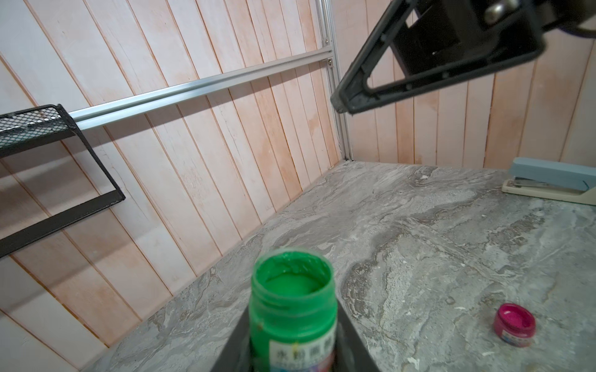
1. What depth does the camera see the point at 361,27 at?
62.2 centimeters
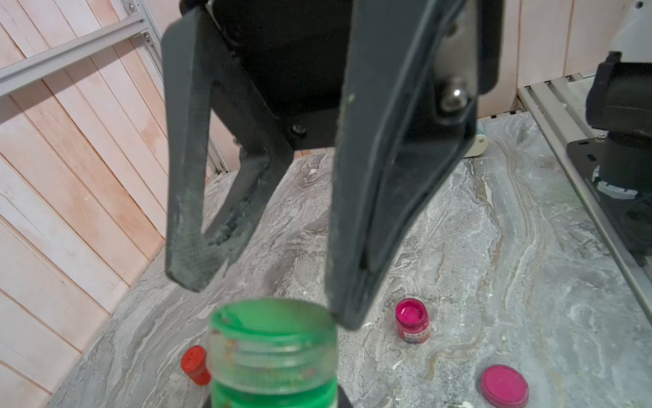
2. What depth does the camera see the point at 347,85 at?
7.2 centimeters
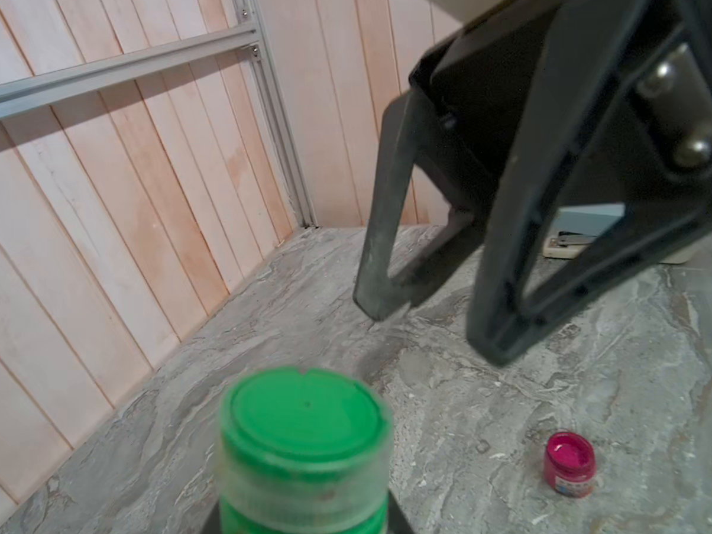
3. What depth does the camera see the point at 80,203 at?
47.3 centimeters
